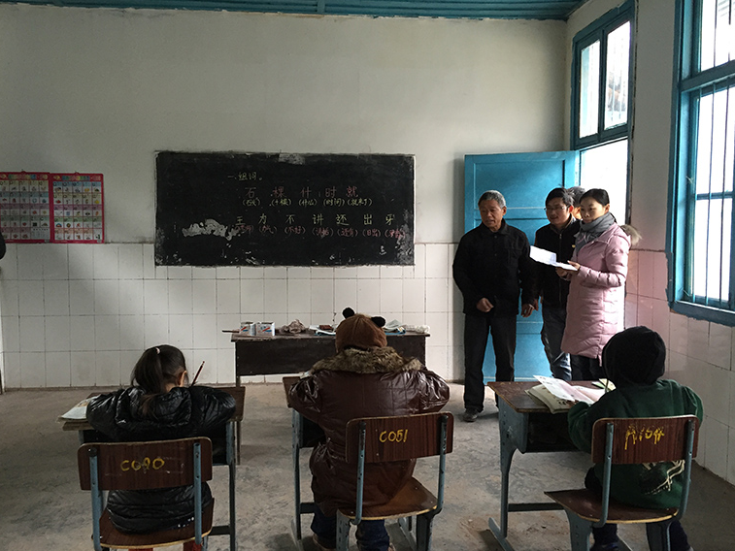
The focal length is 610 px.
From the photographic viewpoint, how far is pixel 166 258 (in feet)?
17.3

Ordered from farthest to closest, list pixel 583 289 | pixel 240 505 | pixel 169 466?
pixel 583 289 → pixel 240 505 → pixel 169 466

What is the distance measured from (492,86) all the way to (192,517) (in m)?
4.58

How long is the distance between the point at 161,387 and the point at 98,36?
4.16 m

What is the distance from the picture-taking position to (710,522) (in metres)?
2.88

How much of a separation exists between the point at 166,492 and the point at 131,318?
3.60 m

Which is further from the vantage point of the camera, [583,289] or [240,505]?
[583,289]

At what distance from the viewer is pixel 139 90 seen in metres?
5.13

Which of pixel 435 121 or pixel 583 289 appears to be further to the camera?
pixel 435 121

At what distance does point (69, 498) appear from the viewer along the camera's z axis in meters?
3.12

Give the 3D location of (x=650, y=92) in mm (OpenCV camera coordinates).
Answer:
(1856, -1202, 4002)

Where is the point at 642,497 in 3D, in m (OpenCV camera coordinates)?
(0.94, 0.76, 2.08)

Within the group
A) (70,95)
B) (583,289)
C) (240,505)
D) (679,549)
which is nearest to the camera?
(679,549)

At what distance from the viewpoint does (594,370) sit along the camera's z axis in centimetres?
378

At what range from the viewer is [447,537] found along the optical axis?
2.74m

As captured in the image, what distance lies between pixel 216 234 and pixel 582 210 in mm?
3034

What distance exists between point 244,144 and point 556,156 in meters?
2.69

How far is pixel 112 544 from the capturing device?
1.86 meters

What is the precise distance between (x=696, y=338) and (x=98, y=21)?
5086mm

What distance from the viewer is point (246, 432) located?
4.21 m

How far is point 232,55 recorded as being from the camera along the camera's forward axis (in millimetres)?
5197

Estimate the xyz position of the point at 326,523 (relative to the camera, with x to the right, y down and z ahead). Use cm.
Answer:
(-17, 104, 254)

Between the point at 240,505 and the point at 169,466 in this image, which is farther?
the point at 240,505
